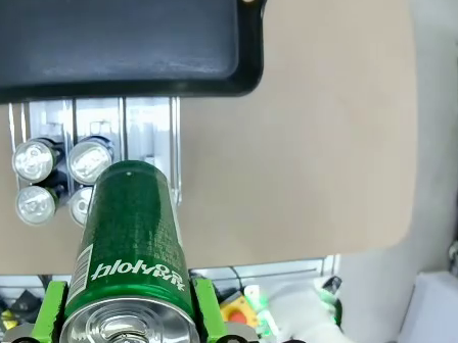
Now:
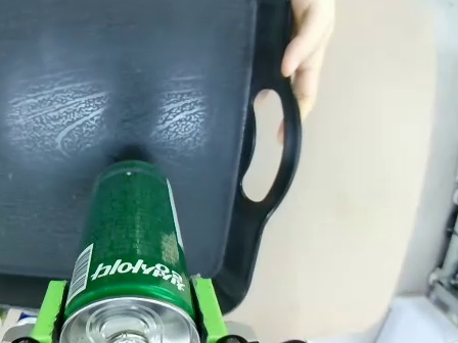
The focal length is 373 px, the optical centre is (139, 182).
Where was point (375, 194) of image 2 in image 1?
[376, 101]
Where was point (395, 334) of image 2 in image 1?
[422, 310]
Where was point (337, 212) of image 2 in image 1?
[346, 117]
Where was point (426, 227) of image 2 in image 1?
[439, 199]
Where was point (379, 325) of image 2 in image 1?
[405, 303]
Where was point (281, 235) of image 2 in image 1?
[300, 137]
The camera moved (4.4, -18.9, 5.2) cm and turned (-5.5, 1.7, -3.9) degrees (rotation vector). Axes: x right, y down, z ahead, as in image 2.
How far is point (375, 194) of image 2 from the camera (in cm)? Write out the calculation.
In image 1: (376, 101)
Lens distortion: too large to triangulate
Depth by eye ≈ 50.6 cm
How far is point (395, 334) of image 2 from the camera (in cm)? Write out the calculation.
In image 1: (422, 310)
Lens distortion: too large to triangulate
Depth by eye ≈ 160.4 cm
